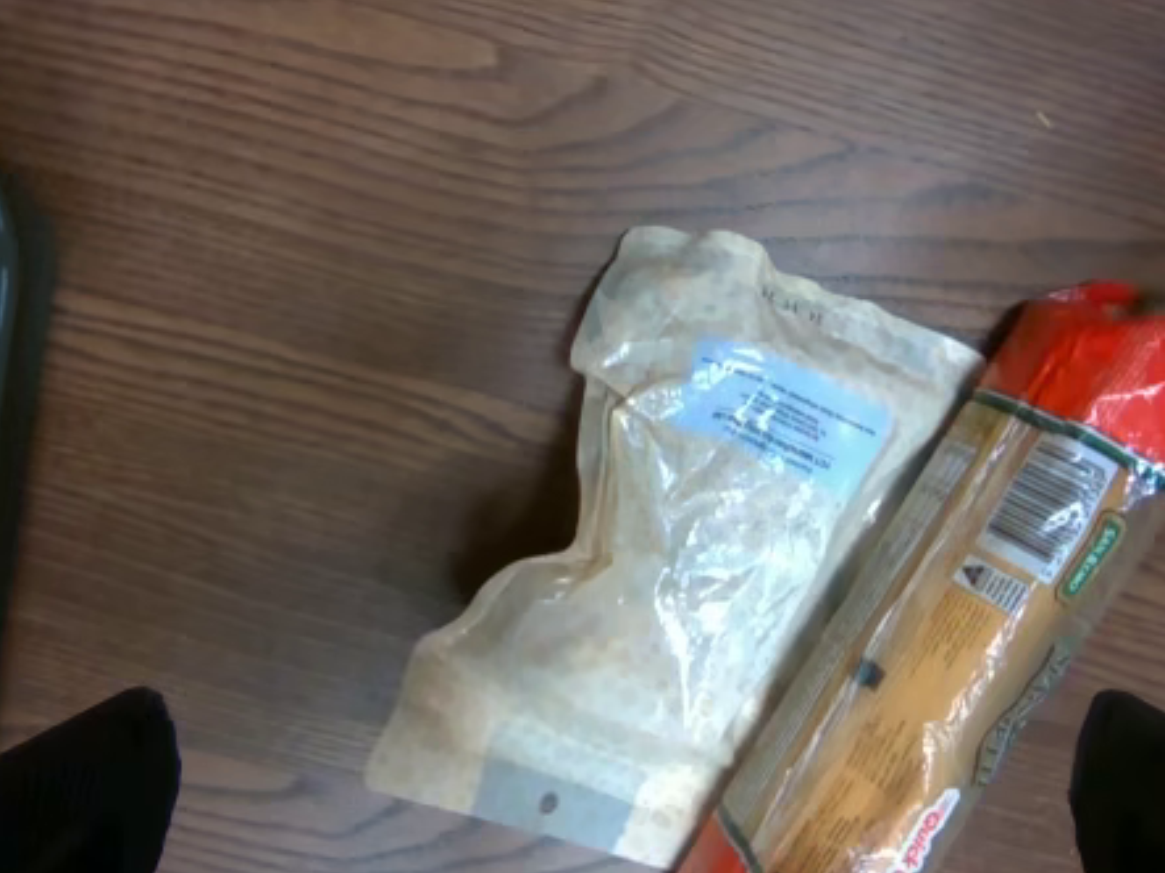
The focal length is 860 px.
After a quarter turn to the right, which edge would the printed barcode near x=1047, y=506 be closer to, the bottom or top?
bottom
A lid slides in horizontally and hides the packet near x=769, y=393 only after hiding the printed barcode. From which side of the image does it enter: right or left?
right
